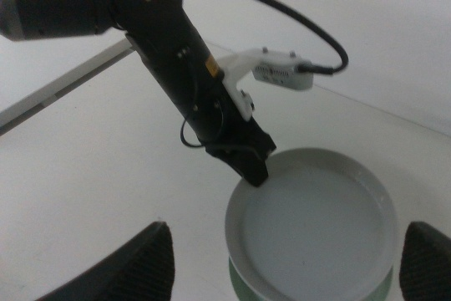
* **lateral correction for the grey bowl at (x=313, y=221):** right
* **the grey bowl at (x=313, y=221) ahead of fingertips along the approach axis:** 252 mm
